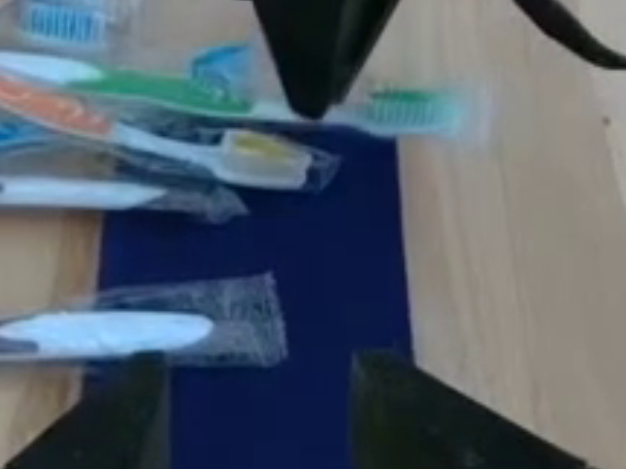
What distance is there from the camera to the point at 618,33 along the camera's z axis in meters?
0.42

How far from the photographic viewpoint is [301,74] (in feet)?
0.94

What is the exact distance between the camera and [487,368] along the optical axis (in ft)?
0.99

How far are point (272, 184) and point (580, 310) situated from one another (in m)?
0.11

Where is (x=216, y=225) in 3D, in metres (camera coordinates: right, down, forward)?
(-0.031, -0.003, 0.298)

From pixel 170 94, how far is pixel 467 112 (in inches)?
4.63

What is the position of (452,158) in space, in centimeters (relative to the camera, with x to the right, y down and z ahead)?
(4.8, -2.7, 34.8)

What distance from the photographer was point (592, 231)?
1.142 feet

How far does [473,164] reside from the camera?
13.77 inches

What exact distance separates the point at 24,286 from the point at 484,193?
0.16m

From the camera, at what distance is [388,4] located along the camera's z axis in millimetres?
292

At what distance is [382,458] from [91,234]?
205mm

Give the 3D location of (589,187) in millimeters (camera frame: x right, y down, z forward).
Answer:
(97, -17, 360)

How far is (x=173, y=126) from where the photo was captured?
0.30 meters

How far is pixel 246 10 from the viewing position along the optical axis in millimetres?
362

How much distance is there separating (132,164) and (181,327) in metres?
0.06

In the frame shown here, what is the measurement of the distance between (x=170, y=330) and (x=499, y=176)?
0.14 m

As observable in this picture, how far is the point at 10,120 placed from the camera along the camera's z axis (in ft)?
0.91
